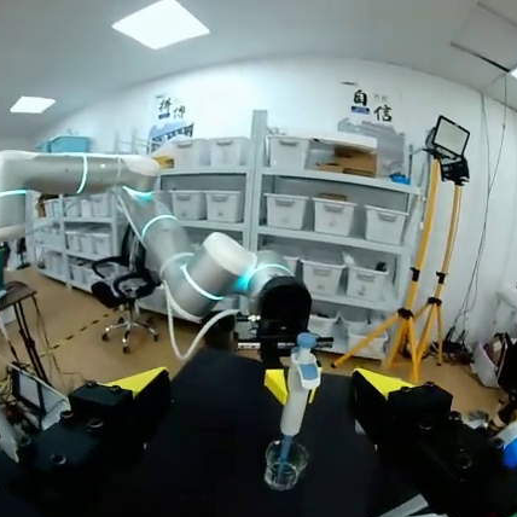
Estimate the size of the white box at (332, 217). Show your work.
True size ≈ 21.8 cm
Opposite edges: (331, 233), (335, 200)
Size in pixels = √((335 - 331)² + (233 - 200)²) = 33 px
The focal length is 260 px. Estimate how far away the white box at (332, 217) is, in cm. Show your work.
Distance = focal length × true size / size in pixels = 260 × 21.8 / 33 = 171.8 cm
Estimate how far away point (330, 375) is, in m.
0.631
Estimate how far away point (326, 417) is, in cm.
49.2
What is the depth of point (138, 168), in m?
0.570
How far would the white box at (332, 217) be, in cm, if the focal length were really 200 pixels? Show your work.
Distance = focal length × true size / size in pixels = 200 × 21.8 / 33 = 132.1 cm
